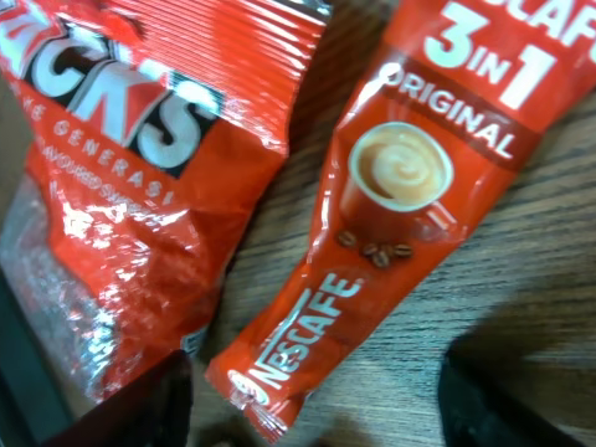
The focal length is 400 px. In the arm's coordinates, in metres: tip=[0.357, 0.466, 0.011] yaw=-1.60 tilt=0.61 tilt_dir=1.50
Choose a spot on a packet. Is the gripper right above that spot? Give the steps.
Packet: at (486, 66)
Spot straight below the gripper: (327, 357)
Error right in the image ≈ 0.027 m
Error up in the image ≈ 0.067 m
Image right, in the arm's axes = (cos(yaw), sin(yaw)) = (cos(-1.60), sin(-1.60)) = (-0.029, -1.000)
Image up, in the arm's axes = (-sin(yaw), cos(yaw)) = (1.000, -0.029)
Move = error right × image right + error up × image up = 0.027 × (-0.029, -1.000) + 0.067 × (1.000, -0.029) = (0.066, -0.029) m
New position = tip + move = (0.357, 0.466) + (0.066, -0.029) = (0.423, 0.437) m
Length of the move = √(0.066² + (-0.029)²) = 0.072 m
Lined up (within 0.02 m)? 0.072 ≥ 0.02, so no
